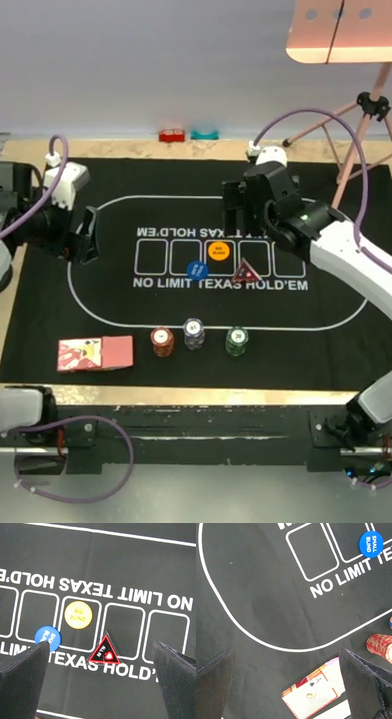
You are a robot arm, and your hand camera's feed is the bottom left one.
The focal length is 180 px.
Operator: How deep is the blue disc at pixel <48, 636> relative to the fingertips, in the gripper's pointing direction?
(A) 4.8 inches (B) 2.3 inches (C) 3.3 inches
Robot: A
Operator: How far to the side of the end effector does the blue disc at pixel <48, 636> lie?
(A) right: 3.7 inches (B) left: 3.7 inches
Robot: B
